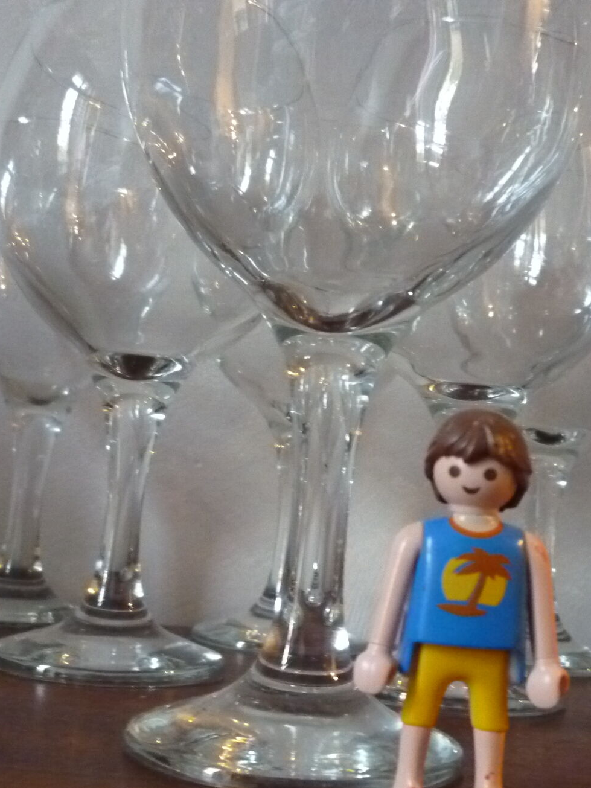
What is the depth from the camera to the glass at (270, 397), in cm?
39.7
